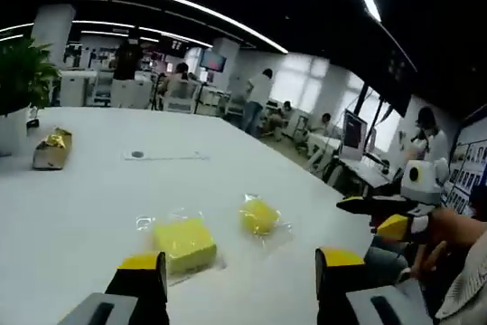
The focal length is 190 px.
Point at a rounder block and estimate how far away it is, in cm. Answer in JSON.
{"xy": [259, 214], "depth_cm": 39.0}
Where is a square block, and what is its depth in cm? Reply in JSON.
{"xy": [182, 244], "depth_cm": 25.2}
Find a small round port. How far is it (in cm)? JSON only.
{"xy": [135, 154], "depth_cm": 51.6}
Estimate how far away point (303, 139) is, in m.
4.32
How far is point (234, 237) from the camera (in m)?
0.36
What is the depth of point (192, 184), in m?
0.48
